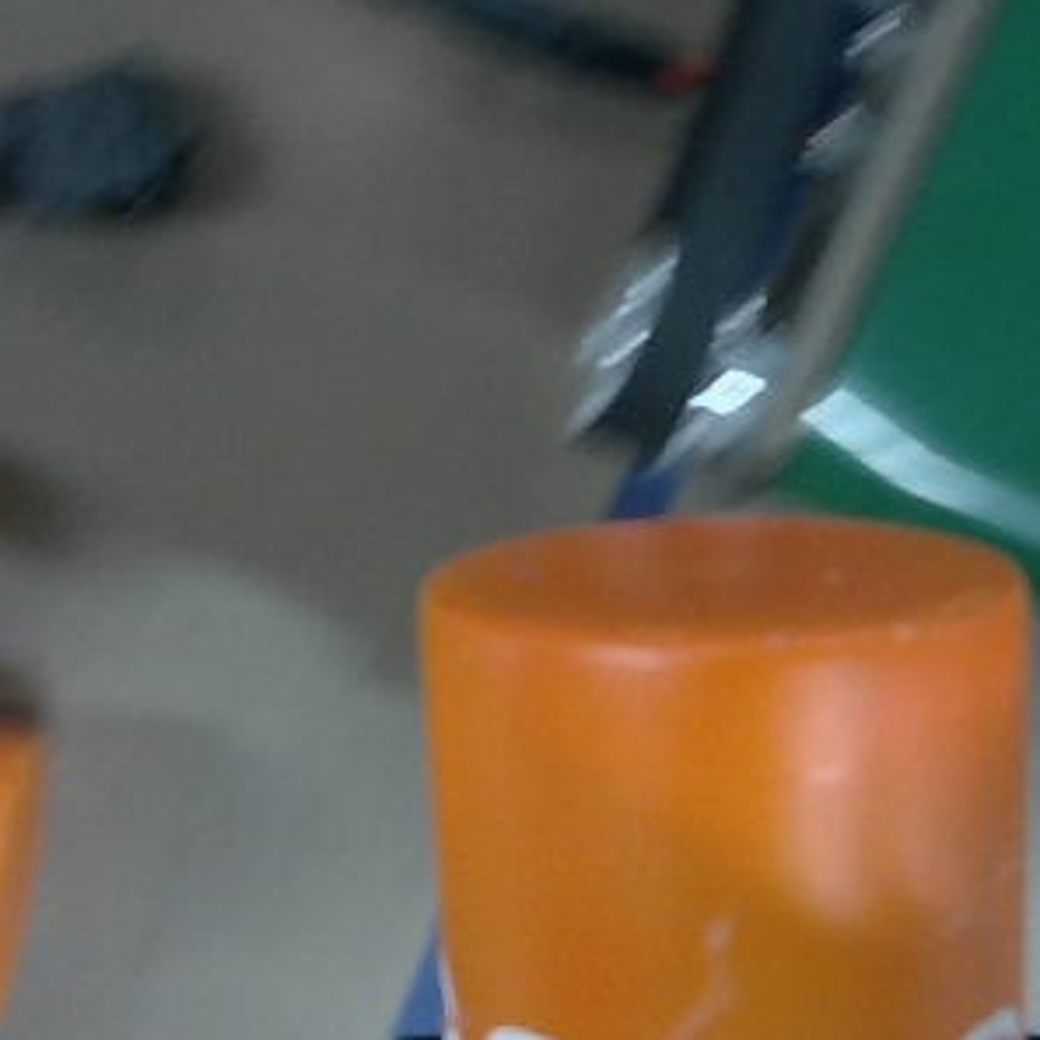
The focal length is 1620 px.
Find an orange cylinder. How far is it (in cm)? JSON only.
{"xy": [726, 740], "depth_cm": 10.6}
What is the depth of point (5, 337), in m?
0.261
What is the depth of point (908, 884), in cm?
11.1
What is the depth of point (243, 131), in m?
0.263
